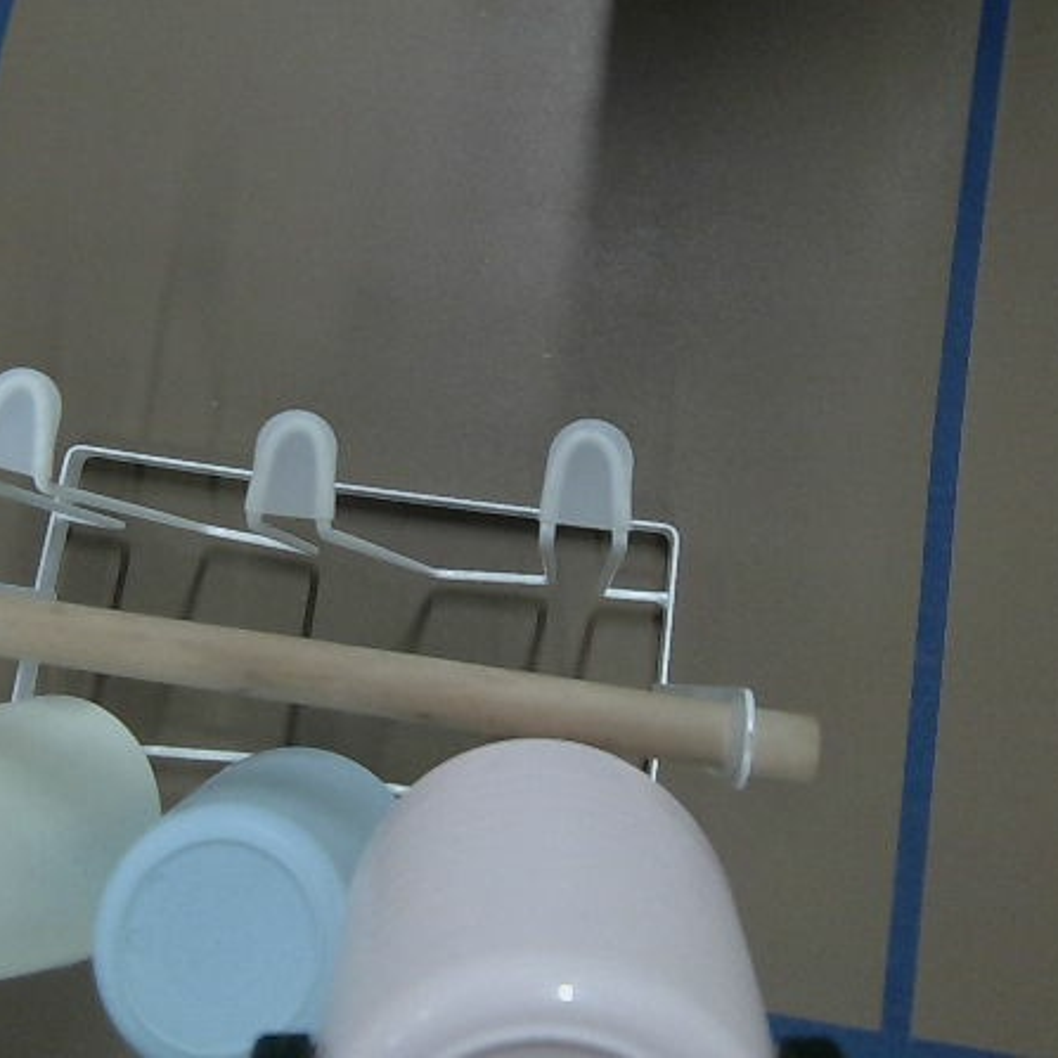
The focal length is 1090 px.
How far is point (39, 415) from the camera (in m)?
0.256
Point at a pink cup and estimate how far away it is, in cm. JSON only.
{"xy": [540, 917], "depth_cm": 14.3}
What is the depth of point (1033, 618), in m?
0.388
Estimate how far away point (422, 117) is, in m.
0.438
